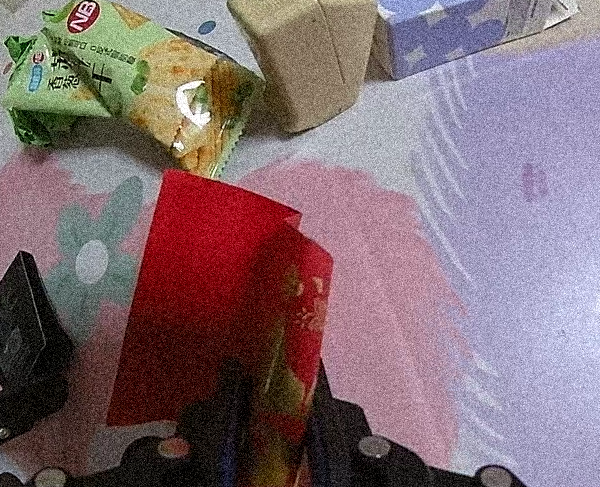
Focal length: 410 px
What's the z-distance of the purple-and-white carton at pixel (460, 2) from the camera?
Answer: 4.7 inches
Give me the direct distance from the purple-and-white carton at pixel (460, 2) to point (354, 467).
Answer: 5.8 inches
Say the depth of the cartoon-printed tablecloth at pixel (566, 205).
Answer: 5.0 inches
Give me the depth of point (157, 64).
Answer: 5.7 inches
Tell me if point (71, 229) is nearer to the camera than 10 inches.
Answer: yep
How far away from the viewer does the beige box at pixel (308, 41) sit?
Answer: 4.5 inches
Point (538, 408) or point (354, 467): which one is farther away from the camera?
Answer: point (538, 408)
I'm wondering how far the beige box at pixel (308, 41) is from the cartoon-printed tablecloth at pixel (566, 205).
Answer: 4.2 inches
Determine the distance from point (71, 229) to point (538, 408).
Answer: 8.4 inches
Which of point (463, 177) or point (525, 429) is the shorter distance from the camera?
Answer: point (525, 429)
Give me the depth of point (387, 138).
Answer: 5.9 inches
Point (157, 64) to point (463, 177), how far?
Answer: 5.0 inches
